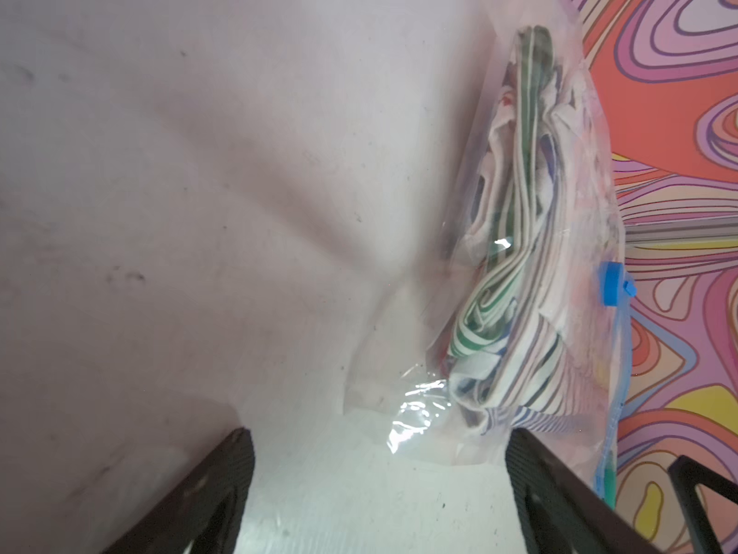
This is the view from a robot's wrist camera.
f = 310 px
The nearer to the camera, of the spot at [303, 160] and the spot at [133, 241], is the spot at [133, 241].
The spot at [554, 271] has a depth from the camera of 0.161 m.
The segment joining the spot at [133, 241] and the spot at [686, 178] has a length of 0.784 m.
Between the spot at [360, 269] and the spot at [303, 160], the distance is 0.046 m.
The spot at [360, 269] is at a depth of 0.130 m.
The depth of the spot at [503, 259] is 0.142 m.
